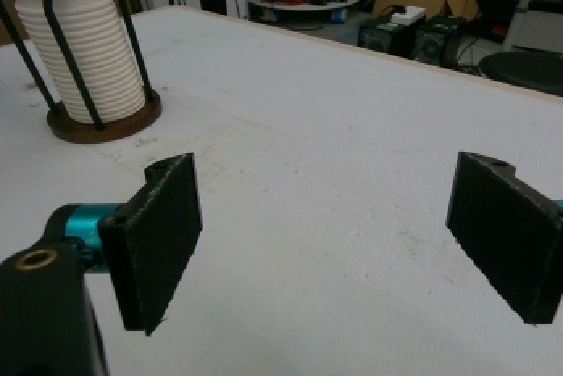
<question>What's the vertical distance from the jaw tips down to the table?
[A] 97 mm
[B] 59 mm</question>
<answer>A</answer>
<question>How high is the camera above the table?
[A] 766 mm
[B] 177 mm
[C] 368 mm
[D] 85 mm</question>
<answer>B</answer>
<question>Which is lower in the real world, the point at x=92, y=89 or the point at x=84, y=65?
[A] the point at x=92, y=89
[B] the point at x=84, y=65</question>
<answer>A</answer>
